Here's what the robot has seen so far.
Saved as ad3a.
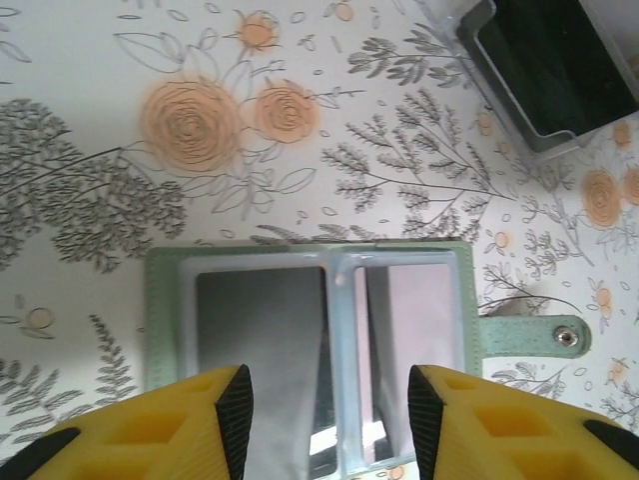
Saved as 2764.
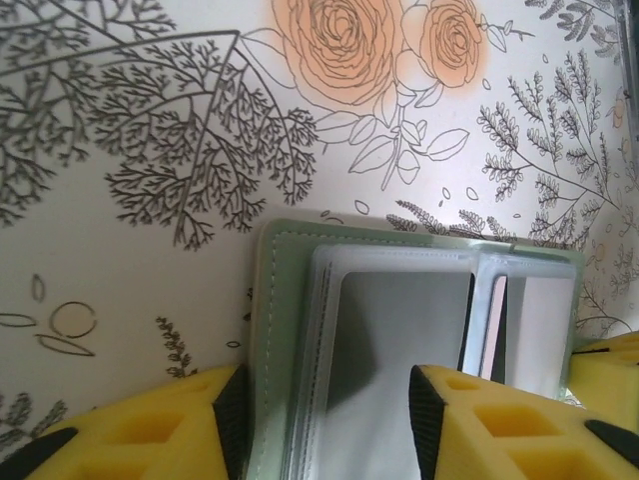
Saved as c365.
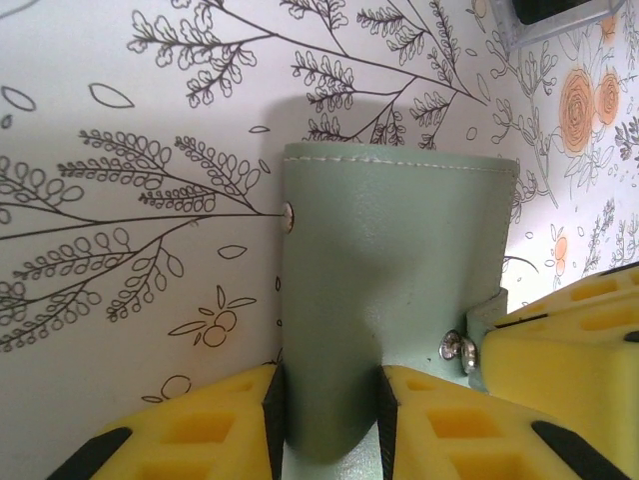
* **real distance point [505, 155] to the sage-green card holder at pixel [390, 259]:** 0.091 meters
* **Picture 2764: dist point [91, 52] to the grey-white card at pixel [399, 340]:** 0.097 meters
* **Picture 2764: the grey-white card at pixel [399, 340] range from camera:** 0.109 meters
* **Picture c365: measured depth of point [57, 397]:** 0.068 meters
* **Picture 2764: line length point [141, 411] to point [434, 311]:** 0.082 meters
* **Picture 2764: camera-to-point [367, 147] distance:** 0.107 meters
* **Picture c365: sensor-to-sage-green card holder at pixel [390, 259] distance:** 0.087 meters
